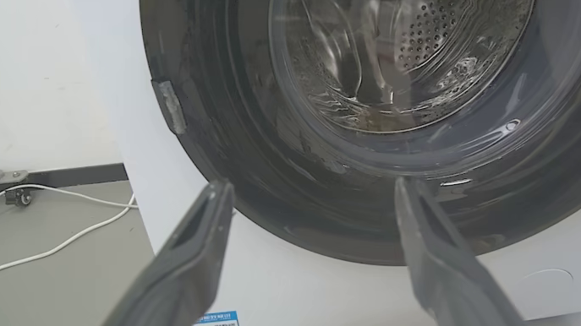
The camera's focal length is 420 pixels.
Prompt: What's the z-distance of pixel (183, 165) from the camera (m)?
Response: 0.432 m

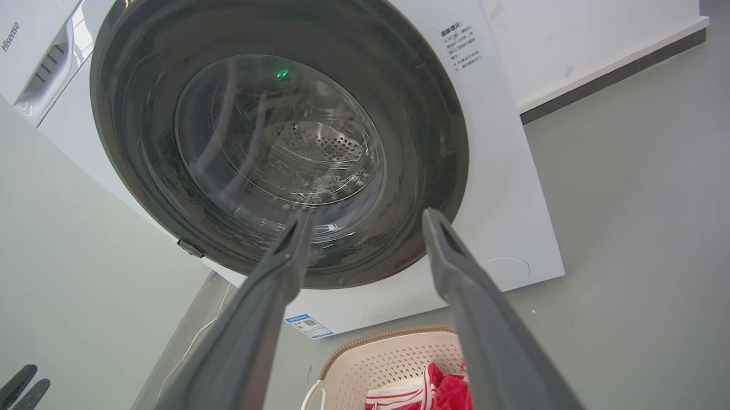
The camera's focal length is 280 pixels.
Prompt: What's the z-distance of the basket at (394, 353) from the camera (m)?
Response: 0.536 m

